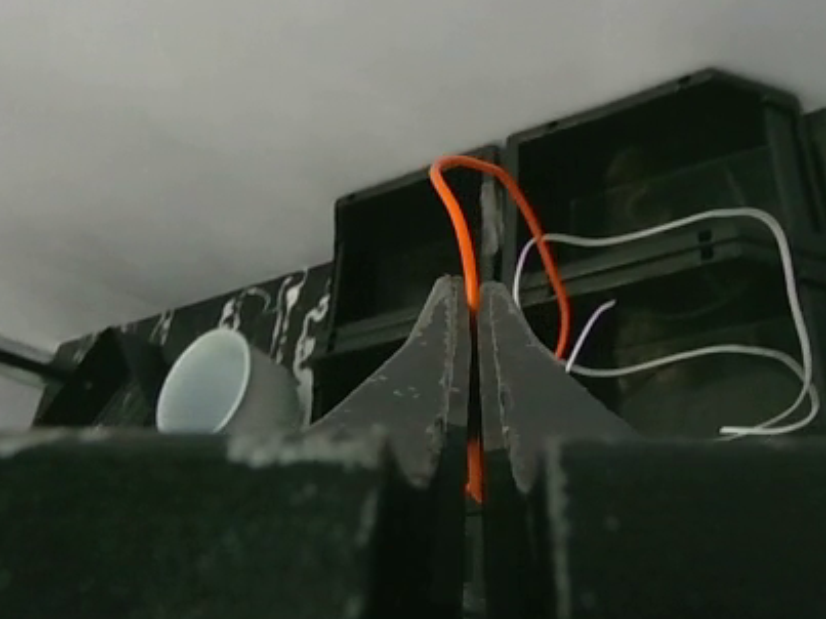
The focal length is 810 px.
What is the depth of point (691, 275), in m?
0.426
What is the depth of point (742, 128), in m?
0.509
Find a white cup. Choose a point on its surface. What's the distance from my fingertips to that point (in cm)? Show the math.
Where the fingertips would meet: at (473, 302), depth ≈ 14.9 cm
White cup: at (222, 384), depth ≈ 57.0 cm
Forward = object depth - fingertip depth = 57.0 - 14.9 = 42.1 cm
Right of the fingertips ≈ -18.4 cm
Down from the fingertips ≈ 11.4 cm
Distance = sqrt(forward^2 + right^2 + down^2) = sqrt(42.1^2 + (-18.4)^2 + 11.4^2) = 47.3 cm
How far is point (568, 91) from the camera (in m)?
0.507
